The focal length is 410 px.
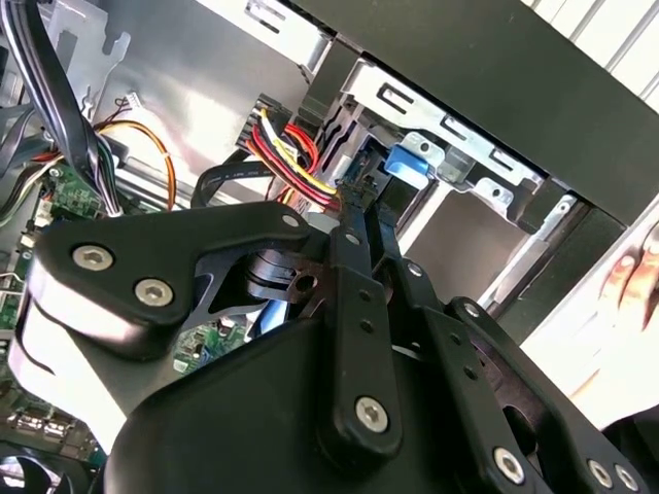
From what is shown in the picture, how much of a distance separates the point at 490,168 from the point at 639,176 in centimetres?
5.3

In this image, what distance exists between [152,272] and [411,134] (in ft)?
0.34

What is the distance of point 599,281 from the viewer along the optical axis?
1.239 feet

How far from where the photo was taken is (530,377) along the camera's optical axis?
96 millimetres

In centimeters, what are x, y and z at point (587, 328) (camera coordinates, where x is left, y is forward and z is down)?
(-25.9, 40.3, 8.4)

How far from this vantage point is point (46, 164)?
0.868 feet

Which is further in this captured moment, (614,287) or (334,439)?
(614,287)

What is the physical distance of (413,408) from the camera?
78 millimetres

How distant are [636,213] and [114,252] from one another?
0.17 metres

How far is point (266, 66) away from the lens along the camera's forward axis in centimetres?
27.9

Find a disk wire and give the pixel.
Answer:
[293, 165]

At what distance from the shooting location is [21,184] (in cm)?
28.1

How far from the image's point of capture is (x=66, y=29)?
0.684 feet

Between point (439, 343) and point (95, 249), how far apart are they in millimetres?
71

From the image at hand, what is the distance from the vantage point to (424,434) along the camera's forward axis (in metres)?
0.07

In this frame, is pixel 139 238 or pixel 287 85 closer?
pixel 139 238

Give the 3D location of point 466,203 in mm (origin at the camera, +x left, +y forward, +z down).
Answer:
(-85, 248, -25)

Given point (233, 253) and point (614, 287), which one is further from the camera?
point (614, 287)
